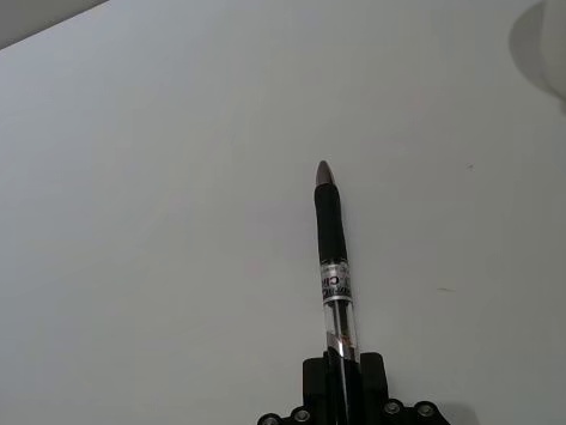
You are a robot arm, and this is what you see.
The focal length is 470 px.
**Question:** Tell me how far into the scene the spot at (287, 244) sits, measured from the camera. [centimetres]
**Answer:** I'd estimate 21.8 cm.

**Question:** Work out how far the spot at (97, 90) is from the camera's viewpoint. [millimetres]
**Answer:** About 298 mm.

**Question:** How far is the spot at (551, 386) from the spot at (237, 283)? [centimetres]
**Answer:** It's about 13.4 cm.

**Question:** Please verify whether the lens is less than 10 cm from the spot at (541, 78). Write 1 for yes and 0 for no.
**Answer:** 0

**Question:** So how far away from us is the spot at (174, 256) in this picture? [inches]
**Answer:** Approximately 8.9 in.

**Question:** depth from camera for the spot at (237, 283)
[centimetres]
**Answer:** About 21.3 cm from the camera.

